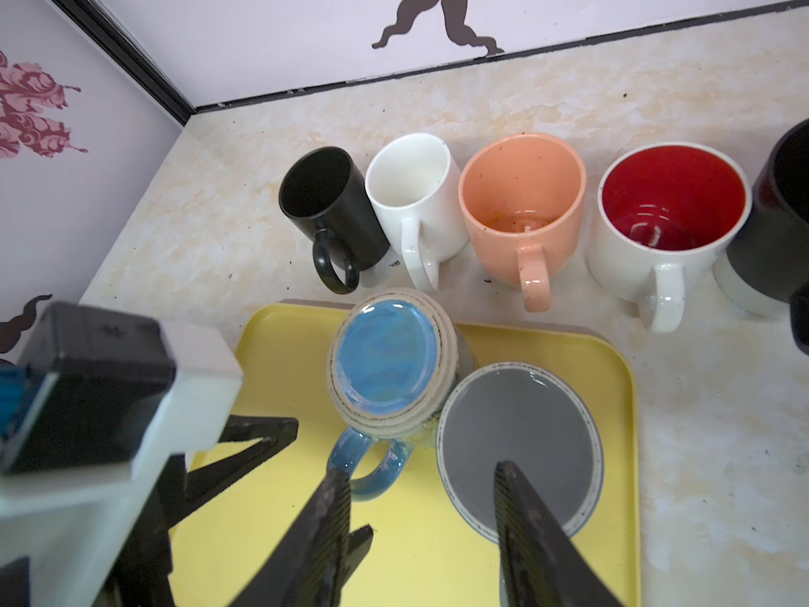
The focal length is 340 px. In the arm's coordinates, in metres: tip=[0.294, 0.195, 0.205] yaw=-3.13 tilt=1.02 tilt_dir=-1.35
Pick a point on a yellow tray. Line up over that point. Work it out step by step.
Yellow tray: pixel (429, 563)
Spot straight below the gripper: (472, 487)
Gap right in the image: about -0.058 m
Gap up in the image: about -0.043 m
Image right, in the arm's axes = (cos(yaw), sin(yaw)) = (cos(-3.13), sin(-3.13)) = (-1.000, -0.012)
Image up, in the arm's axes = (-sin(yaw), cos(yaw)) = (0.012, -1.000)
Move = gap right * image right + gap up * image up = -0.058 * (-1.000, -0.012) + (-0.043) * (0.012, -1.000) = (0.057, 0.044) m
New position = tip + move = (0.294, 0.195) + (0.057, 0.044) = (0.351, 0.239) m
Distance to move = sqrt(0.057^2 + 0.044^2) = 0.072 m
Already lined up (within 0.02 m)? 0.072 >= 0.02, so no
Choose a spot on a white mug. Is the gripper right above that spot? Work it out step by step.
White mug: pixel (412, 171)
Spot straight below the gripper: (472, 487)
Gap right in the image: about -0.046 m
Gap up in the image: about 0.259 m
Image right, in the arm's axes = (cos(yaw), sin(yaw)) = (cos(-3.13), sin(-3.13)) = (-1.000, -0.012)
Image up, in the arm's axes = (-sin(yaw), cos(yaw)) = (0.012, -1.000)
Move = gap right * image right + gap up * image up = -0.046 * (-1.000, -0.012) + 0.259 * (0.012, -1.000) = (0.049, -0.258) m
New position = tip + move = (0.294, 0.195) + (0.049, -0.258) = (0.343, -0.063) m
Distance to move = sqrt(0.049^2 + (-0.258)^2) = 0.263 m
Lined up (within 0.02 m)? 0.263 >= 0.02, so no
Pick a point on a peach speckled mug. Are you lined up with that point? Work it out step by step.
Peach speckled mug: pixel (523, 180)
Spot straight below the gripper: (472, 487)
Gap right in the image: about 0.055 m
Gap up in the image: about 0.219 m
Image right, in the arm's axes = (cos(yaw), sin(yaw)) = (cos(-3.13), sin(-3.13)) = (-1.000, -0.012)
Image up, in the arm's axes = (-sin(yaw), cos(yaw)) = (0.012, -1.000)
Move = gap right * image right + gap up * image up = 0.055 * (-1.000, -0.012) + 0.219 * (0.012, -1.000) = (-0.052, -0.220) m
New position = tip + move = (0.294, 0.195) + (-0.052, -0.220) = (0.242, -0.025) m
Distance to move = sqrt((-0.052)^2 + (-0.220)^2) = 0.226 m
Lined up (within 0.02 m)? 0.226 >= 0.02, so no
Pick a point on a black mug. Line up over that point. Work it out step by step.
Black mug: pixel (355, 236)
Spot straight below the gripper: (472, 487)
Gap right in the image: about -0.110 m
Gap up in the image: about 0.206 m
Image right, in the arm's axes = (cos(yaw), sin(yaw)) = (cos(-3.13), sin(-3.13)) = (-1.000, -0.012)
Image up, in the arm's axes = (-sin(yaw), cos(yaw)) = (0.012, -1.000)
Move = gap right * image right + gap up * image up = -0.110 * (-1.000, -0.012) + 0.206 * (0.012, -1.000) = (0.112, -0.205) m
New position = tip + move = (0.294, 0.195) + (0.112, -0.205) = (0.406, -0.010) m
Distance to move = sqrt(0.112^2 + (-0.205)^2) = 0.234 m
Already lined up (within 0.02 m)? 0.234 >= 0.02, so no
